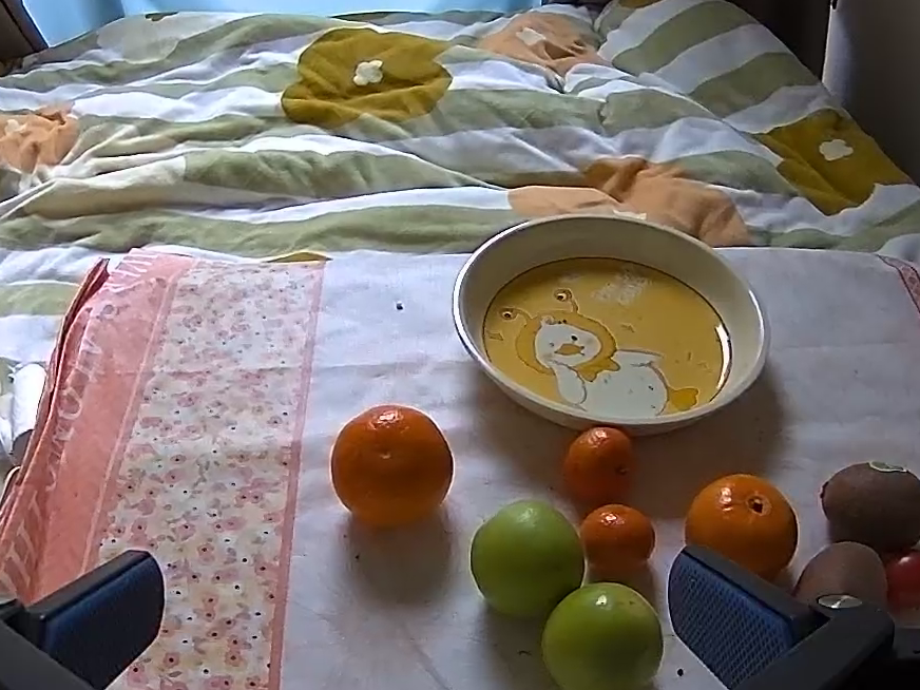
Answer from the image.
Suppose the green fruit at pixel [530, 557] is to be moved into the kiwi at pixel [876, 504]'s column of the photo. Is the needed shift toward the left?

no

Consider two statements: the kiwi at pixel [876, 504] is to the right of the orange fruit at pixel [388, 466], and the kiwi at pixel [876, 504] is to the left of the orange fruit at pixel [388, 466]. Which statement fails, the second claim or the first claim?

the second claim

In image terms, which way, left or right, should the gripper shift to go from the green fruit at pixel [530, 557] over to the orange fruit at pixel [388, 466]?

left

